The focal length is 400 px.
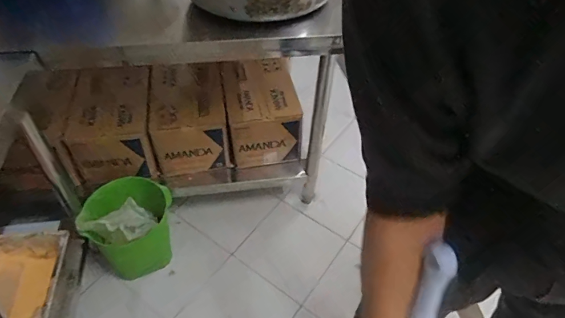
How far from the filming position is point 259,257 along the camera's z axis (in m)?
1.481

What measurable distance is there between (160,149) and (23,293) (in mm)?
574

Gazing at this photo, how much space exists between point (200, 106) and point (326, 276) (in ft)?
2.486

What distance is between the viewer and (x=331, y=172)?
1.681m

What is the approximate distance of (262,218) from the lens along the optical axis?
1573 mm

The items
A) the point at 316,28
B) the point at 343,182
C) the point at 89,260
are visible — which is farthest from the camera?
the point at 343,182

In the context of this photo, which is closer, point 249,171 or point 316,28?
point 316,28

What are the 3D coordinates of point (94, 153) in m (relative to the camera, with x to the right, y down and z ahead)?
(-0.624, -0.017, 1.326)

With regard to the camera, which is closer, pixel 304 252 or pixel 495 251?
pixel 495 251

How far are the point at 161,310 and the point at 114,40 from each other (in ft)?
2.848

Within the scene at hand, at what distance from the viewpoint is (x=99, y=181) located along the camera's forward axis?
4.772 ft

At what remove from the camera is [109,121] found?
1288 millimetres

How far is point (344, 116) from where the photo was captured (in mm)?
1910

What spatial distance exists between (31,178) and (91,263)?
1.268 ft

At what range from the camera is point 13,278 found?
1163mm

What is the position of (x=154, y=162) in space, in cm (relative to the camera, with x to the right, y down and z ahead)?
(-45.1, 1.4, 141.6)

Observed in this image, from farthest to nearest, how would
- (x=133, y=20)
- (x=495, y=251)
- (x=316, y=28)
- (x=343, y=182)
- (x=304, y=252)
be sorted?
(x=343, y=182)
(x=304, y=252)
(x=133, y=20)
(x=316, y=28)
(x=495, y=251)

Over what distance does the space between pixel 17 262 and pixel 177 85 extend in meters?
0.737

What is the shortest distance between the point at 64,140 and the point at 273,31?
30.94 inches

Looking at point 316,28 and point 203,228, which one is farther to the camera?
point 203,228

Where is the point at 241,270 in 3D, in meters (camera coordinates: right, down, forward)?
(-0.147, 0.395, 1.440)

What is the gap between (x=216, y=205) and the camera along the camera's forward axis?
5.241 ft

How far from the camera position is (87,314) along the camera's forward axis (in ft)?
3.994
